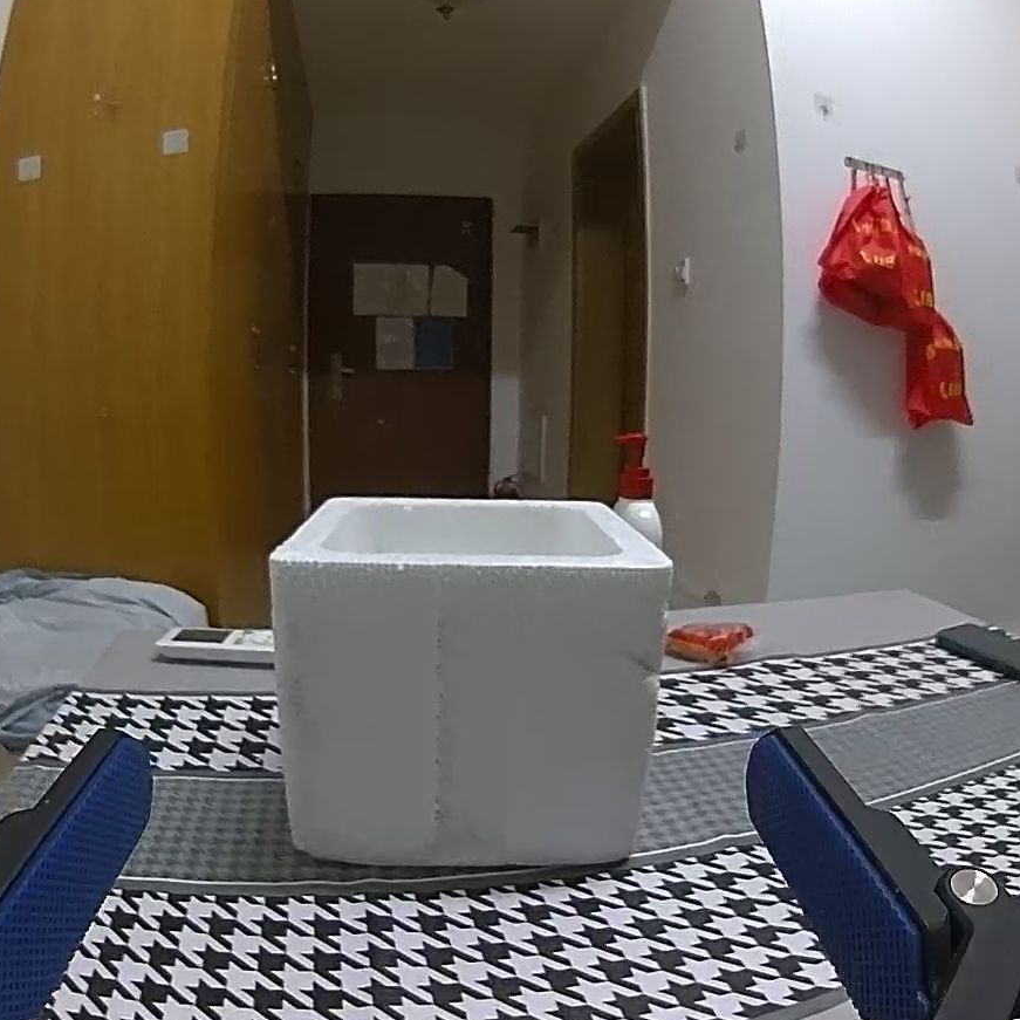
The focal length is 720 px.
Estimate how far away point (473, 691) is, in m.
0.32
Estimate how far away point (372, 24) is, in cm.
258.8
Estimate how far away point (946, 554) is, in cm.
164.9
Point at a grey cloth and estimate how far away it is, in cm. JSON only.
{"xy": [28, 635], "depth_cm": 121.3}
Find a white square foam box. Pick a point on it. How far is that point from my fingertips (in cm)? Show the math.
Where the fingertips would meet: pixel (446, 710), depth ≈ 13.1 cm
White square foam box: pixel (471, 656), depth ≈ 31.2 cm
Ahead = object depth - fingertip depth = 31.2 - 13.1 = 18.1 cm
Right of the fingertips ≈ 1.1 cm
Down from the fingertips ≈ 2.4 cm
Distance = √(ahead² + right² + down²) = √(18.1² + 1.1² + 2.4²) = 18.3 cm
